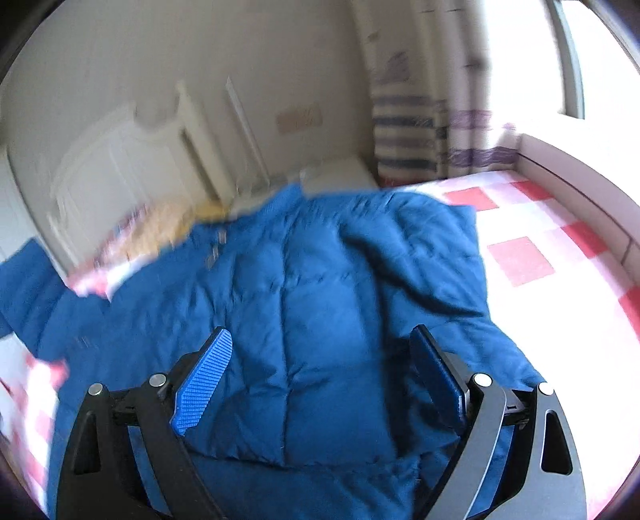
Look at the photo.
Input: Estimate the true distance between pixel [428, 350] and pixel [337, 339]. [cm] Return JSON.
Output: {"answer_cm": 6.0}
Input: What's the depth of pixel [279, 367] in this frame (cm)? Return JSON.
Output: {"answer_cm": 13.3}
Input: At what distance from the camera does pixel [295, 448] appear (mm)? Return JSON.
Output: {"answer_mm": 94}
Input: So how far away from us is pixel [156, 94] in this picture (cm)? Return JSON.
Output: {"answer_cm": 66.2}
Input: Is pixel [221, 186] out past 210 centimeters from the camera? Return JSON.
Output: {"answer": false}
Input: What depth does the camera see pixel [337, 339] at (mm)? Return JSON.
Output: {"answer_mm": 137}
